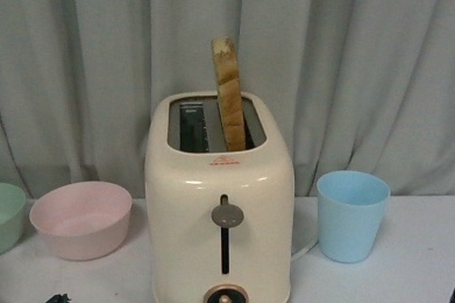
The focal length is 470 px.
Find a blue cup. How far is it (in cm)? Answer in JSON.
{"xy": [348, 208], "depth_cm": 46.3}
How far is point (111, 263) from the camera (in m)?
0.517
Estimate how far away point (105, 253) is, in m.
0.523
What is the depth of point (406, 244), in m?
0.537
